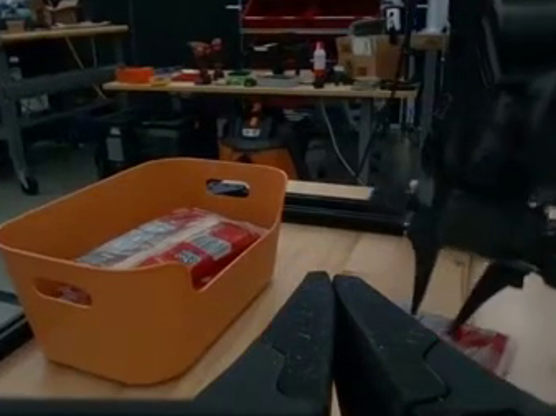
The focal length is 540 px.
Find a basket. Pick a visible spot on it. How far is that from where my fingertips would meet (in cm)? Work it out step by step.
Where the fingertips would meet: at (338, 301), depth ≈ 11.0 cm
Basket: at (137, 335), depth ≈ 42.5 cm
Ahead = object depth − fingertip depth = 42.5 − 11.0 = 31.5 cm
Right of the fingertips ≈ -13.0 cm
Down from the fingertips ≈ 8.3 cm
Total distance = √(ahead² + right² + down²) = √(31.5² + (-13.0)² + 8.3²) = 35.1 cm
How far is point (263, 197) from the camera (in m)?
0.64
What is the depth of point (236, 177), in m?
0.65
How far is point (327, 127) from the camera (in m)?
3.52
